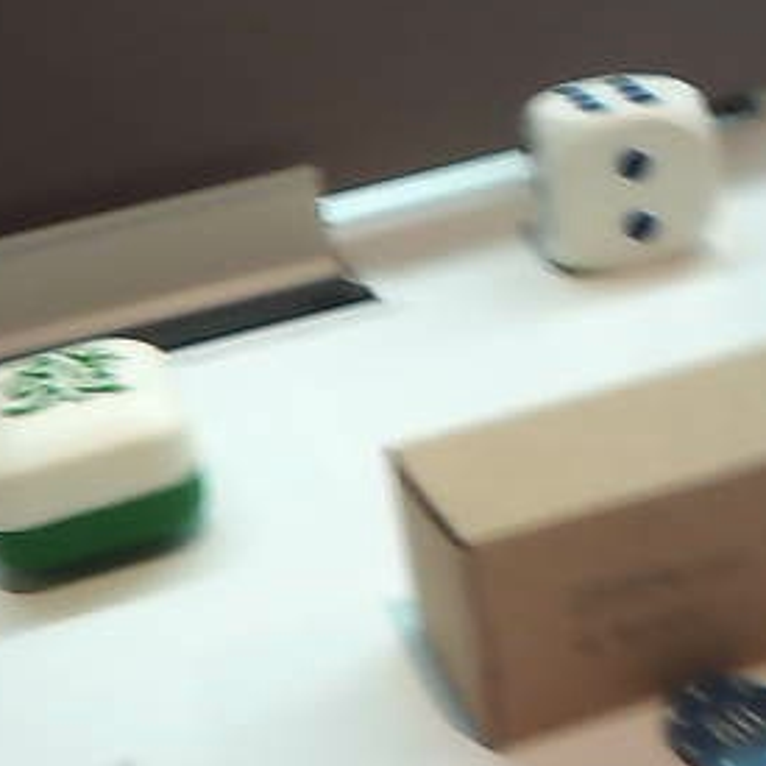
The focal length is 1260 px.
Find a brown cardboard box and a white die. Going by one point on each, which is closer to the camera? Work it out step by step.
Brown cardboard box: pixel (742, 511), depth ≈ 34.7 cm
White die: pixel (625, 149), depth ≈ 62.0 cm
Depths: 34.7 < 62.0
Answer: brown cardboard box
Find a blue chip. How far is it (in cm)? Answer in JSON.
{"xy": [736, 728], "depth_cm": 34.5}
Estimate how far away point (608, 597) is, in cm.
34.5
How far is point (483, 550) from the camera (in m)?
0.332
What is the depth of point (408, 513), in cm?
38.1
